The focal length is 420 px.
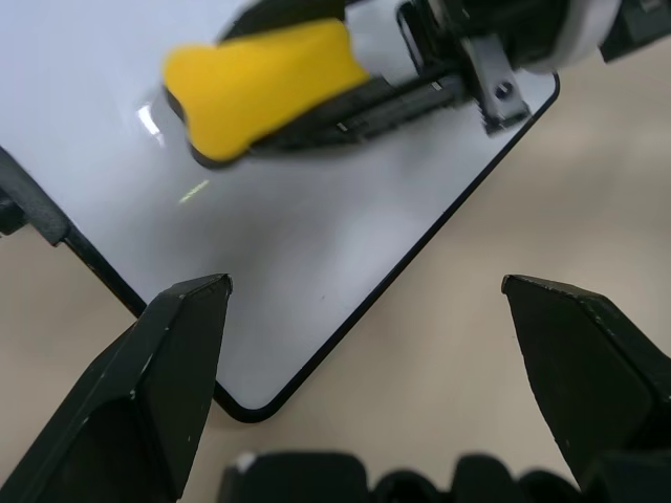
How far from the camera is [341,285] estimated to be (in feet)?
0.589

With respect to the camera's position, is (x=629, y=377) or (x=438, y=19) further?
(x=438, y=19)

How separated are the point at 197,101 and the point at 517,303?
0.114 meters

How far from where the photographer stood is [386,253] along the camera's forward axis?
0.194 m

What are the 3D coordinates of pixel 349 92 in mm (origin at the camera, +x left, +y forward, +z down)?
(-5, 140, -55)

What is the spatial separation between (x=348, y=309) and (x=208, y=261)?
6.4 cm

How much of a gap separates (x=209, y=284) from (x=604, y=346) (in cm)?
7.7

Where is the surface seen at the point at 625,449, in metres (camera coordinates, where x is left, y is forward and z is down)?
(-0.046, 0.064, 0.031)

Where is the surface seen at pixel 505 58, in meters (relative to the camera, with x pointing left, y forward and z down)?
(-0.055, 0.132, -0.063)

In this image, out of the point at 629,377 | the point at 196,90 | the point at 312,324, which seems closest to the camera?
the point at 629,377

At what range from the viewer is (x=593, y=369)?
0.232ft

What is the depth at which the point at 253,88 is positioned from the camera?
141mm

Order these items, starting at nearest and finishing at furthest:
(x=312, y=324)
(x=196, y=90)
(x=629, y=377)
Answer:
(x=629, y=377), (x=196, y=90), (x=312, y=324)

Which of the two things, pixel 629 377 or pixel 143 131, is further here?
pixel 143 131

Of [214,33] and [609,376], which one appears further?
[214,33]

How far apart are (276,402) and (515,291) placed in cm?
10.0

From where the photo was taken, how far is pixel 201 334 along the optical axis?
0.082m

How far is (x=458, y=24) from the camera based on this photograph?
127 millimetres

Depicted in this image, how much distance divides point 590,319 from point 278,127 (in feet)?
0.365

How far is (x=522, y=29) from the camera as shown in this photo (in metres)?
0.131

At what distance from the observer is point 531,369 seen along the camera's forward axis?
0.300ft

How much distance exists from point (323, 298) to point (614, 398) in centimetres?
12.0

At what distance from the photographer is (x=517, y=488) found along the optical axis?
0.054 meters
